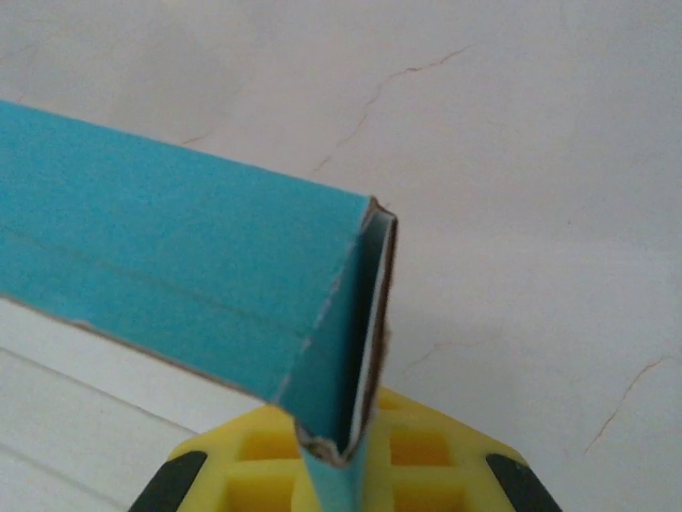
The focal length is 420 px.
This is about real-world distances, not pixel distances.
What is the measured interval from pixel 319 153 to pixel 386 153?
0.182 feet

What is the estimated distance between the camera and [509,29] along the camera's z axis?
0.306 metres

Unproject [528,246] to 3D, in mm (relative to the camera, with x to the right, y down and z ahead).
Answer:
(125, -6, 275)

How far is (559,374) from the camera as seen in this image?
255mm

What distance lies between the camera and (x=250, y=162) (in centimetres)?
35.7

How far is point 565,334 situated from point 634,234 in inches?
2.96

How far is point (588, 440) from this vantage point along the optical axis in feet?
0.801

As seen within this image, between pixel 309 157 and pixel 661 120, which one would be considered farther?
pixel 309 157

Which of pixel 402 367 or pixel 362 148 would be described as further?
pixel 362 148

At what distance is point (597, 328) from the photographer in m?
0.254

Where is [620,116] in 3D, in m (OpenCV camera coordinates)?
(0.185, -0.091, 0.271)

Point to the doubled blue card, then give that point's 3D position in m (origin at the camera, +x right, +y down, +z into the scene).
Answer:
[214,277], at (-0.013, 0.002, 0.044)

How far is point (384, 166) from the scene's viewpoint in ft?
1.043

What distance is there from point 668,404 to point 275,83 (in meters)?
0.362

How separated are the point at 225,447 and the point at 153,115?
411mm

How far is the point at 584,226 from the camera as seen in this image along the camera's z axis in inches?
10.48

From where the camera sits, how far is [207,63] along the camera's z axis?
395mm

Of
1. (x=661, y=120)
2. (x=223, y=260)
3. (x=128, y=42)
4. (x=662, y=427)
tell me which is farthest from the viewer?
(x=128, y=42)
